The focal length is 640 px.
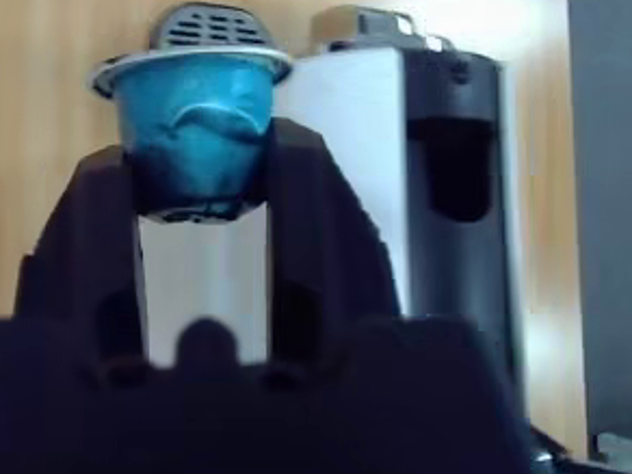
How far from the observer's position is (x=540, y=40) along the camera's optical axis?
0.58 metres

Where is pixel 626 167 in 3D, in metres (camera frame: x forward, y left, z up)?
(1.964, -0.855, 0.201)

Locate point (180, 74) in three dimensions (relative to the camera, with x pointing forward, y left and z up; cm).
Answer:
(10.4, 2.2, 2.7)

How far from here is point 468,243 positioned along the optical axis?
0.24 metres

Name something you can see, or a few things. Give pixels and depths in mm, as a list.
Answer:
- blue capsule (195, 126): 104 mm

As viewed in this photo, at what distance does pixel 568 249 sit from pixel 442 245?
0.41m

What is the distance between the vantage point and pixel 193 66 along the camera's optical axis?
4.11 inches

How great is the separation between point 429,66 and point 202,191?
0.484 feet

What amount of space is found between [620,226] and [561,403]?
4.899 feet

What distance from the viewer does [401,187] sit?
0.724 ft

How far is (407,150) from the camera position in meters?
0.22

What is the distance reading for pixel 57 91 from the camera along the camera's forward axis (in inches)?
13.85

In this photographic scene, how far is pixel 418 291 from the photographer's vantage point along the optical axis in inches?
8.85

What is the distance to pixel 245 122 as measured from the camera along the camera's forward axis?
107 mm

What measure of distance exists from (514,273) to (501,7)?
37.2 centimetres
